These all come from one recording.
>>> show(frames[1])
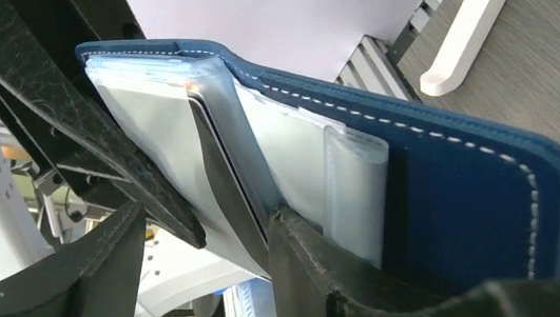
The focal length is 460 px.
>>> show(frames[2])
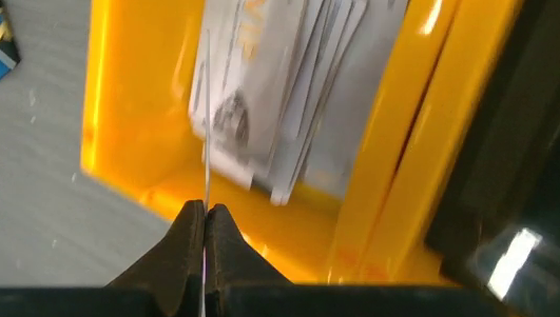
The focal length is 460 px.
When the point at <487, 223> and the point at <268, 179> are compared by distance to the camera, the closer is the point at <487, 223>.
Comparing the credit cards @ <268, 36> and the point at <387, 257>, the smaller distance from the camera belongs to the point at <387, 257>.
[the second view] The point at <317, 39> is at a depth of 6.8 in.
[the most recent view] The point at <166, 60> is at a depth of 7.5 in.
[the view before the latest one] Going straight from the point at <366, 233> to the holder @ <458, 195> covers 0.9 in.
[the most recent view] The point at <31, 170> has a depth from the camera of 13.1 in.
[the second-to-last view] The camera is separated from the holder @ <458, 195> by 3.9 in.
